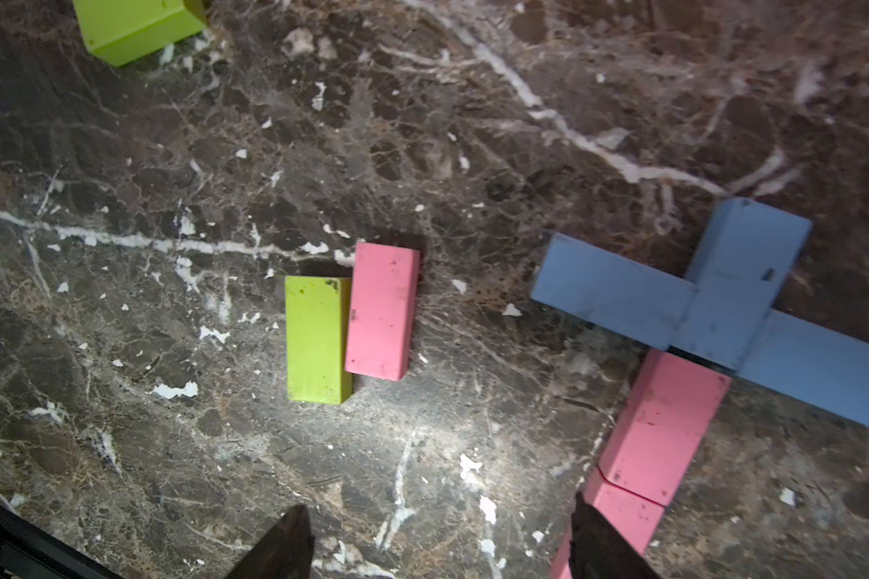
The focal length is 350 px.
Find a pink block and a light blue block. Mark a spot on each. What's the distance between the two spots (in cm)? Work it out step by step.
Pink block: at (385, 276), depth ≈ 16.5 cm
Light blue block: at (625, 296), depth ≈ 14.9 cm
Offset in the image plane ≈ 10.5 cm
Depth offset = 16.5 − 14.9 = 1.6 cm
Total distance = √(offset in the image plane² + depth offset²) = √(10.5² + 1.6²) = 10.6 cm
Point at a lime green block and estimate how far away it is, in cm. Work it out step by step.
Pixel: (128, 29)
Opposite edges: (82, 33), (195, 33)
Span in pixels = 195 − 82 = 113 px
Real span ≈ 5.4 cm
Depth = focal length × real span ÷ span in pixels = 350 × 5.4 ÷ 113 = 16.7 cm
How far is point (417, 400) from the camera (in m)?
0.185
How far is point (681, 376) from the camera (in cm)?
14.9
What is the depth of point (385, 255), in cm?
16.4
